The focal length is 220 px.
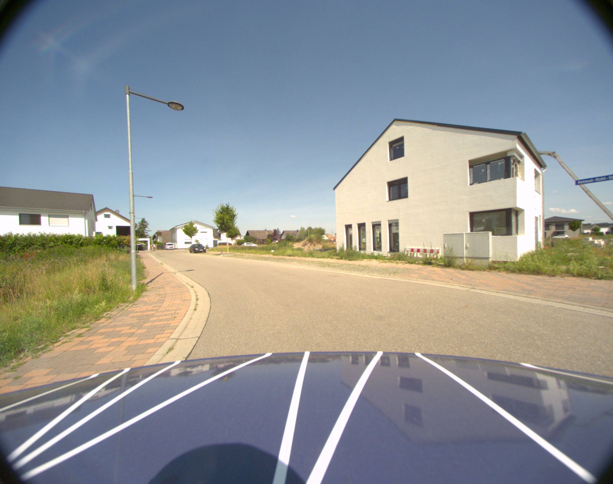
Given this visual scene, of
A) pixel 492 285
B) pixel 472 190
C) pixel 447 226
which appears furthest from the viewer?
pixel 447 226

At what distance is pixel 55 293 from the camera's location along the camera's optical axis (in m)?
6.04

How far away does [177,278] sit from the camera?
1059 cm

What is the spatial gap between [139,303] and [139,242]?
23.3 meters

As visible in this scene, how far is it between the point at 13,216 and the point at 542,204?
49694 millimetres

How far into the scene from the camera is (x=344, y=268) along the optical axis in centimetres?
1091

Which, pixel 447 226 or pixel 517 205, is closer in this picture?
pixel 517 205

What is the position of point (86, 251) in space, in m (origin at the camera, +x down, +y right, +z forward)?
(0.52, -16.43, 16.02)

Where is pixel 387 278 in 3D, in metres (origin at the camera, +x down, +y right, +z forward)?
(1.28, 2.98, 8.00)

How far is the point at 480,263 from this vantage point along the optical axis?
8.21 meters

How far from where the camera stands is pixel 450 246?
8875 millimetres

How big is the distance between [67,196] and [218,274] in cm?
3545

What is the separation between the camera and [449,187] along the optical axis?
12.3 m

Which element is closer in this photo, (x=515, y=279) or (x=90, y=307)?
(x=90, y=307)

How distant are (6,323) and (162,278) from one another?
260 inches

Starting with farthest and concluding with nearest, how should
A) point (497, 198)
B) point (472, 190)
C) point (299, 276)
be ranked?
point (472, 190)
point (497, 198)
point (299, 276)

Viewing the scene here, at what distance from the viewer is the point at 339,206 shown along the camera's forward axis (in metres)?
19.4

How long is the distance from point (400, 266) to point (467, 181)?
20.0 feet

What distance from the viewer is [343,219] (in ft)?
62.2

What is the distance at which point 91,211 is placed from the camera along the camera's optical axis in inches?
1249

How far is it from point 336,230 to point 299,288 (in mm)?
13016

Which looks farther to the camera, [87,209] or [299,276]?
[87,209]

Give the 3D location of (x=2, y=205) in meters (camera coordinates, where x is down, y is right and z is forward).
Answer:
(-4.28, -33.44, 23.54)
